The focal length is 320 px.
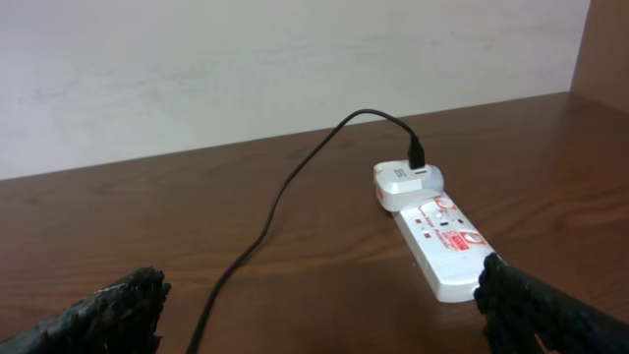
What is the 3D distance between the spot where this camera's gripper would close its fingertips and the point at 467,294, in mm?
223

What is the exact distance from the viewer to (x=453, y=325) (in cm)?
25.3

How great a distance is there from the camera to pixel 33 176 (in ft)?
2.037

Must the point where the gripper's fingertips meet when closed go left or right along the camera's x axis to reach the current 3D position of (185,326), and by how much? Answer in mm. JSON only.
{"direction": "left", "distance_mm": 114}

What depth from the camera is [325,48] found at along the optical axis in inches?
21.74

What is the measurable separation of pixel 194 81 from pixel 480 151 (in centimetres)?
48.4

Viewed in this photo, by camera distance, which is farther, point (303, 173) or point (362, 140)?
point (362, 140)

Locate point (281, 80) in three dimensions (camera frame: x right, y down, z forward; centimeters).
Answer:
(-5.4, -17.1, 57.1)

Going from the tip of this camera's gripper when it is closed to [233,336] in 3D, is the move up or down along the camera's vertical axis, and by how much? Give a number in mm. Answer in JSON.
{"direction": "down", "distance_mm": 103}

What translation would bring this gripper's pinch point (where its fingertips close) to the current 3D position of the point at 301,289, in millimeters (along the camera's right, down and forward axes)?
(-10, 74, 209)

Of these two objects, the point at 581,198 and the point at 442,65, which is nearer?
the point at 581,198

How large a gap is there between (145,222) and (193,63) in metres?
0.278

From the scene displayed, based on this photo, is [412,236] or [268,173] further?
[268,173]

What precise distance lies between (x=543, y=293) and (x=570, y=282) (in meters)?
0.271

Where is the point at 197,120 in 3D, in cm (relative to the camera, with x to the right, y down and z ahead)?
(-21.3, -10.2, 59.2)

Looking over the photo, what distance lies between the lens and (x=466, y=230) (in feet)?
1.006

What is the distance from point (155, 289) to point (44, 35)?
0.610 m

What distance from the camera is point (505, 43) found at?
580 millimetres

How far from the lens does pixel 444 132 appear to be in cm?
54.9

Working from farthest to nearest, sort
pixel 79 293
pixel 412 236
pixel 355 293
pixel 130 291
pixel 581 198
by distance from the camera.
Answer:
1. pixel 581 198
2. pixel 79 293
3. pixel 412 236
4. pixel 355 293
5. pixel 130 291

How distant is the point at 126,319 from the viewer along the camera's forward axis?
7.4 cm

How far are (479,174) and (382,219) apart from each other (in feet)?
0.529

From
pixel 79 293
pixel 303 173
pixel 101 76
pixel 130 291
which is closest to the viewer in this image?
pixel 130 291

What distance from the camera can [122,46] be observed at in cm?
51.7

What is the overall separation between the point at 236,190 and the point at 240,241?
0.118 m

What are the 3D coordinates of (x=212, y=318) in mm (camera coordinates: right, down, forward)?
(-90, 130, 290)

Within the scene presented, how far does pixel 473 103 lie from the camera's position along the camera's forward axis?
2.080 feet
